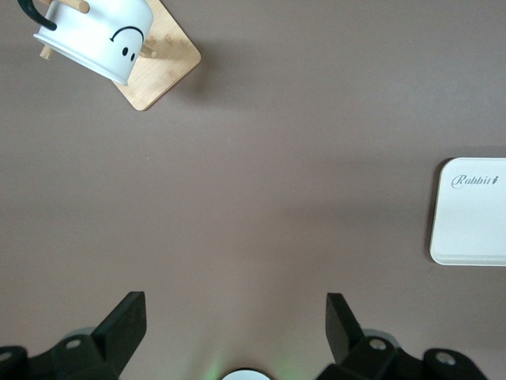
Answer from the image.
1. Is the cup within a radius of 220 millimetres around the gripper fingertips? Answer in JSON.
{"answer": false}
